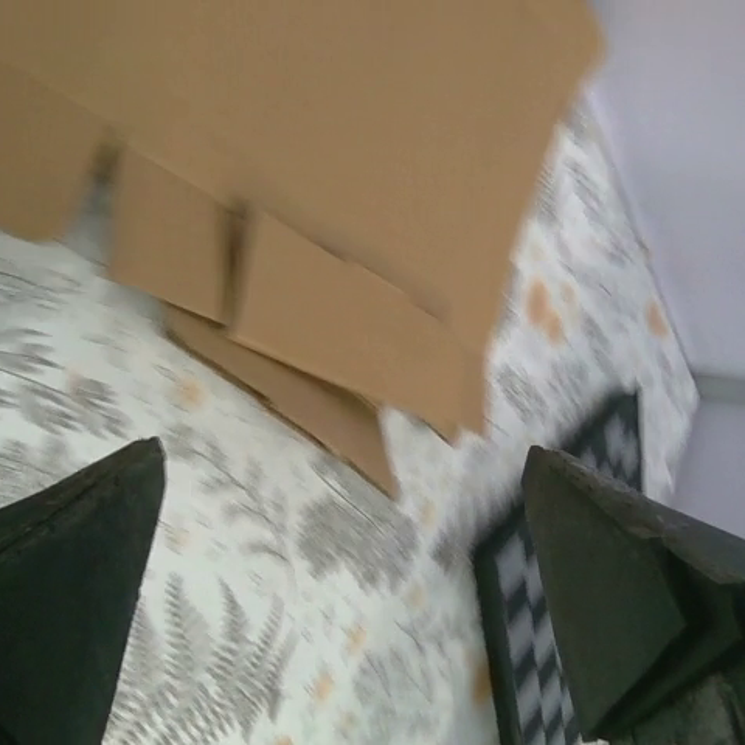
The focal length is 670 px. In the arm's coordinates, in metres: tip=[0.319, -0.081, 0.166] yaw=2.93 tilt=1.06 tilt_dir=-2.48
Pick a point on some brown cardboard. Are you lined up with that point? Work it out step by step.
Brown cardboard: pixel (329, 415)
Spot straight below the gripper: (34, 390)
Error right in the image ~ 0.135 m
Error up in the image ~ -0.025 m
Image right, in the arm's axes = (cos(yaw), sin(yaw)) = (cos(2.93), sin(2.93)) = (-0.978, 0.210)
Image up, in the arm's axes = (-sin(yaw), cos(yaw)) = (-0.210, -0.978)
Move = error right * image right + error up * image up = 0.135 * (-0.978, 0.210) + (-0.025) * (-0.210, -0.978) = (-0.127, 0.053) m
New position = tip + move = (0.319, -0.081) + (-0.127, 0.053) = (0.192, -0.028) m
Length of the move = sqrt((-0.127)**2 + 0.053**2) = 0.138 m
Lined up (within 0.02 m)? 0.138 >= 0.02, so no
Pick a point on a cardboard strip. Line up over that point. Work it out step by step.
Cardboard strip: pixel (325, 317)
Spot straight below the gripper: (34, 390)
Error right in the image ~ 0.130 m
Error up in the image ~ 0.025 m
Image right, in the arm's axes = (cos(yaw), sin(yaw)) = (cos(2.93), sin(2.93)) = (-0.978, 0.210)
Image up, in the arm's axes = (-sin(yaw), cos(yaw)) = (-0.210, -0.978)
Move = error right * image right + error up * image up = 0.130 * (-0.978, 0.210) + 0.025 * (-0.210, -0.978) = (-0.132, 0.003) m
New position = tip + move = (0.319, -0.081) + (-0.132, 0.003) = (0.187, -0.078) m
Length of the move = sqrt((-0.132)**2 + 0.003**2) = 0.132 m
Lined up already (within 0.02 m)? 0.132 >= 0.02, so no
